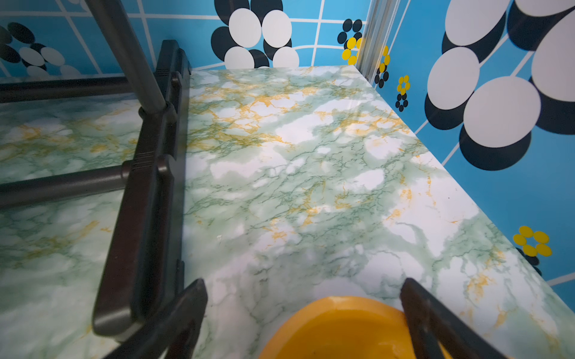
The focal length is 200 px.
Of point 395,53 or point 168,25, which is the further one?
point 395,53

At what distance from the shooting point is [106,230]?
16.9cm

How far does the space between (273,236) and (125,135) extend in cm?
21.6

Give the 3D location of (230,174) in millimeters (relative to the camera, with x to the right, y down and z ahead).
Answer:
(-75, -2, 220)

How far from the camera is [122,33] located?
164 millimetres

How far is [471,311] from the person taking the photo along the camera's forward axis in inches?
6.33

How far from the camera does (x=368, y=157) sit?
262 millimetres

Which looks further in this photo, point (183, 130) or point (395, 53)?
point (395, 53)

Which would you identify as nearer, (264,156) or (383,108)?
(264,156)

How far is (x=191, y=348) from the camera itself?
86 mm

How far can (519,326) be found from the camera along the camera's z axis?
0.158 meters

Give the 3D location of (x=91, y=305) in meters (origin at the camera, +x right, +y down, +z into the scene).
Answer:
(-0.143, 0.083, 0.138)

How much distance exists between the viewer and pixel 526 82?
0.222 meters

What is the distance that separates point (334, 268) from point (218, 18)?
1.294 ft

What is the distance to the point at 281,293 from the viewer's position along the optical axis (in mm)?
155

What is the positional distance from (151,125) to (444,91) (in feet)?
1.290

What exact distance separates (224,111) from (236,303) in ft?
0.762

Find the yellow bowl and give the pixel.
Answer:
[342,326]
